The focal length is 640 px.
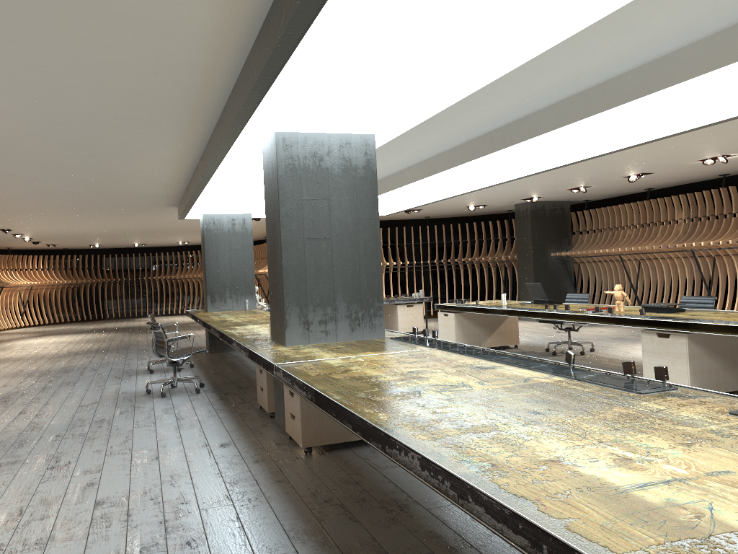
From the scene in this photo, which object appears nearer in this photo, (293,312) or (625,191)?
(293,312)

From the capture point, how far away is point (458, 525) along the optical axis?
10.8ft

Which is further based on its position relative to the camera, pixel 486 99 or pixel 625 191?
pixel 625 191

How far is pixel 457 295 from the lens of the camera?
22.3 metres

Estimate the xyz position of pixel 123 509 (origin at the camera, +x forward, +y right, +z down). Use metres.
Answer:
(3.77, -1.45, 1.43)

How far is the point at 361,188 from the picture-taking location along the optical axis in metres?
5.57

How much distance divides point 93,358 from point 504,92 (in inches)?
369

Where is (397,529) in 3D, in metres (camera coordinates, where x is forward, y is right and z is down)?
(3.28, 0.15, 1.35)

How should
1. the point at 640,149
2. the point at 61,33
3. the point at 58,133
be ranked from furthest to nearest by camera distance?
the point at 640,149, the point at 58,133, the point at 61,33

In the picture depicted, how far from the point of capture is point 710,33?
417cm

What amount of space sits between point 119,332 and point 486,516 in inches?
704

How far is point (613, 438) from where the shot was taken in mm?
2089

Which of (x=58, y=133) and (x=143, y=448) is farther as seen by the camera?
(x=58, y=133)

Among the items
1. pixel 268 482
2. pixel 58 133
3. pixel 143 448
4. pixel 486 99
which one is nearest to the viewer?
pixel 268 482

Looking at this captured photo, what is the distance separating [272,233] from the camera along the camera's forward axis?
5.64 metres

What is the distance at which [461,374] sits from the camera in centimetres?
348

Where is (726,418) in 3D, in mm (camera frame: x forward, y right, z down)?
(2275, 1272, 541)

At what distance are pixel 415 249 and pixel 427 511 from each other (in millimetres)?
18003

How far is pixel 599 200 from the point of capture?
16842 millimetres

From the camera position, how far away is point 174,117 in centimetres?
566

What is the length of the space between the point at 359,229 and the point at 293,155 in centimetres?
84

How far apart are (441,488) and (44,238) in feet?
63.3

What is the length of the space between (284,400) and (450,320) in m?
4.89
